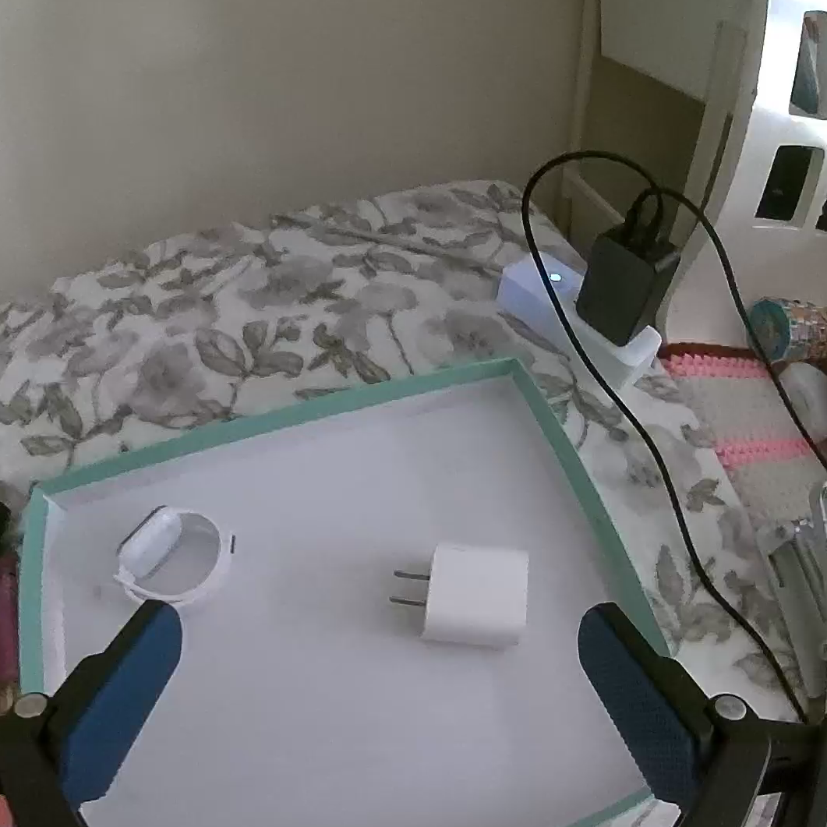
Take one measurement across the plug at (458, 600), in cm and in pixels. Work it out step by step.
Physical span ≈ 4.1 cm
Edges: (455, 642), (464, 546)
Span in the image = sqrt((464 - 455)^2 + (642 - 546)^2) = 96 px
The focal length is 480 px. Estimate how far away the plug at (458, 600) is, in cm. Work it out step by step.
Depth = focal length * physical span / span in the image = 480 * 4.1 / 96 = 20.5 cm
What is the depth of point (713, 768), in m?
0.047
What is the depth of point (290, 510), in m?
0.246
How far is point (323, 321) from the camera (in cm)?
31.4
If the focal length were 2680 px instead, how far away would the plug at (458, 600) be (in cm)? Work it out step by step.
Depth = focal length * physical span / span in the image = 2680 * 4.1 / 96 = 114.5 cm
